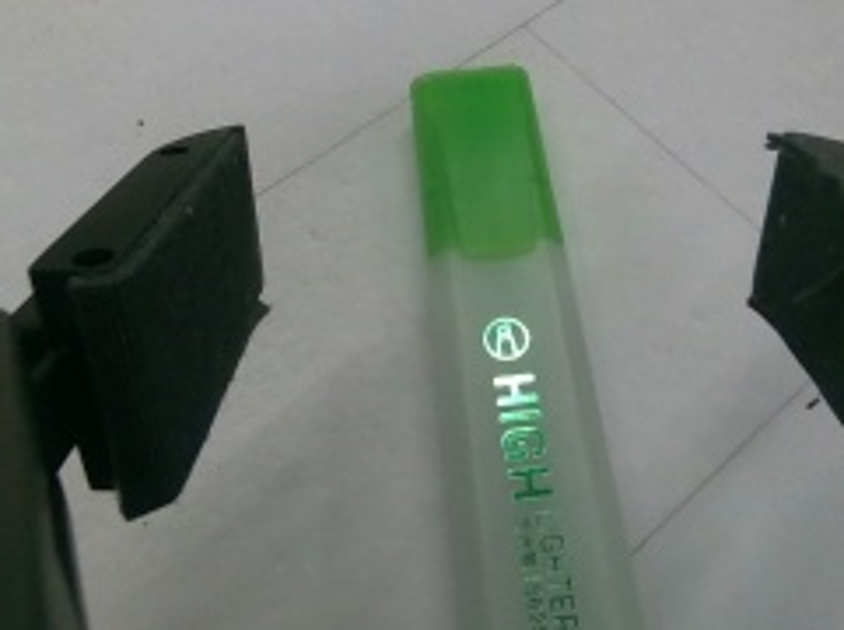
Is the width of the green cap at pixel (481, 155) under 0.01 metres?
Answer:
No.
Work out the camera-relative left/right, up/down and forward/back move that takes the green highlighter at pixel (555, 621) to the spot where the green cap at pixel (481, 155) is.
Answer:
Left: 0.009 metres; up: 0.069 metres; forward: 0.036 metres.
